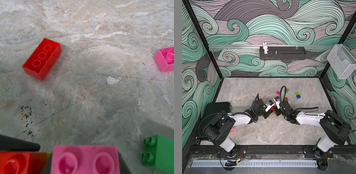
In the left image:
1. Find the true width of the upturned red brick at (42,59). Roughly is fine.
About 37 millimeters.
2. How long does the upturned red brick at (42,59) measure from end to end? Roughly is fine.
About 66 millimeters.
